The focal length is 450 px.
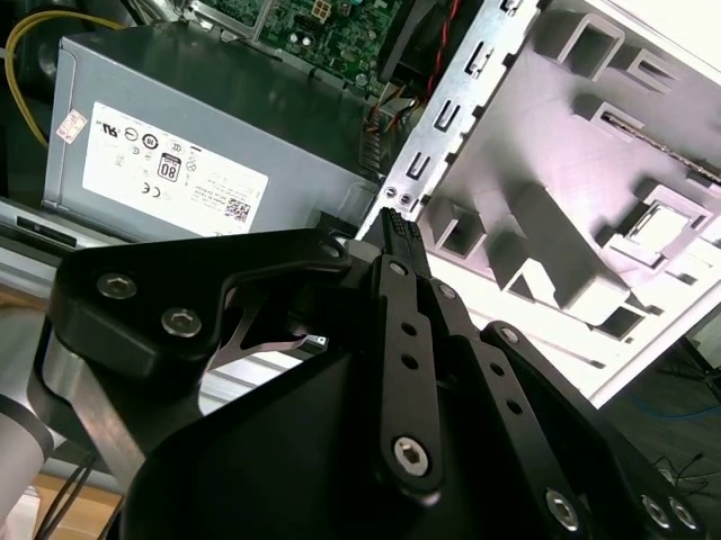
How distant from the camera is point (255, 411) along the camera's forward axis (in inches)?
2.70

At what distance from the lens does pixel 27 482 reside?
393 mm

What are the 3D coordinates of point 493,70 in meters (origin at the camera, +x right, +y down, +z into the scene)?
(0.048, -0.071, 0.159)

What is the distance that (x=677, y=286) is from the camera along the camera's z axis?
0.412 meters

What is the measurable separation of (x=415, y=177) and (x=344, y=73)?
0.537 feet

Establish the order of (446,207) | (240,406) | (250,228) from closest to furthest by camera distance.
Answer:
(240,406) < (250,228) < (446,207)

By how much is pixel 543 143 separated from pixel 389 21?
14.7 cm

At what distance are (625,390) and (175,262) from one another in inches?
75.94

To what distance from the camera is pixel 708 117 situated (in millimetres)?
324

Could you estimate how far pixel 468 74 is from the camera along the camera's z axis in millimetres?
160

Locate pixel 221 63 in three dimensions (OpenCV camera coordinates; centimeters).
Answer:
(-7.5, -11.1, 24.1)

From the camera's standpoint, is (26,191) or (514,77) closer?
(26,191)

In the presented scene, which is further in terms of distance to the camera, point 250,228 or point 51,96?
point 51,96

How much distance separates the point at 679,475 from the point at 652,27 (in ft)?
7.528

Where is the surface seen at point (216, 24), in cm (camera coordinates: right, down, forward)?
(-9.3, -15.9, 28.8)

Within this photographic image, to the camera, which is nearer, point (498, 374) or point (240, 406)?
point (240, 406)

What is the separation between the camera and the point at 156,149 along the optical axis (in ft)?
0.639

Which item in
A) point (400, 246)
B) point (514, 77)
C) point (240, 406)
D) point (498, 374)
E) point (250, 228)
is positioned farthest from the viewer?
point (514, 77)

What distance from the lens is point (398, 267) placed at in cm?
12.5

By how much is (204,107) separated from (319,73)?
0.155 meters

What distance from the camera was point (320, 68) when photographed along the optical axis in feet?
1.023

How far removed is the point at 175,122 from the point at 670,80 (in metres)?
0.315

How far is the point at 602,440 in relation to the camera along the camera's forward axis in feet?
0.290
